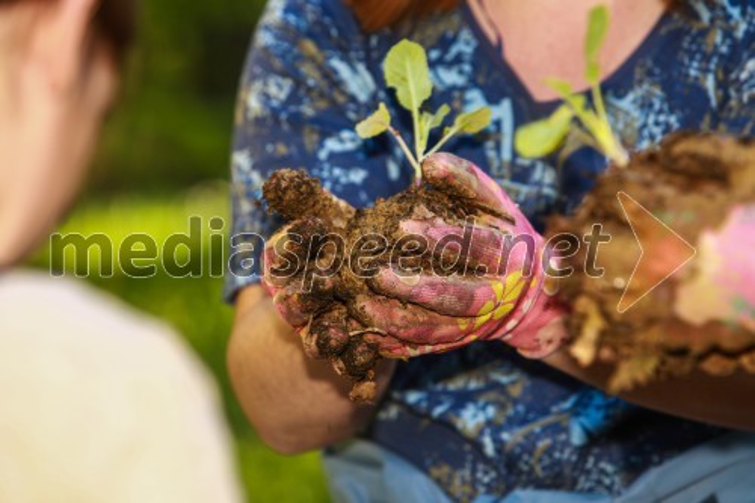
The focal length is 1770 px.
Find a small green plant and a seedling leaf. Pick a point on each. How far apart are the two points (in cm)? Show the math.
Small green plant: at (577, 108), depth ≈ 92.9 cm
Seedling leaf: at (408, 74), depth ≈ 93.7 cm
Offset across the image ≈ 9.0 cm
Depth offset = 93.7 - 92.9 = 0.8 cm
Straight-line distance = √(offset across the image² + depth offset²) = √(9.0² + 0.8²) = 9.0 cm
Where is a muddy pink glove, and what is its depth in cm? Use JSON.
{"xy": [471, 293], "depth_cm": 86.2}
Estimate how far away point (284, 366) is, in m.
1.019
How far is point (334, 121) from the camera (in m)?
1.071
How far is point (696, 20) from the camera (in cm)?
102.6
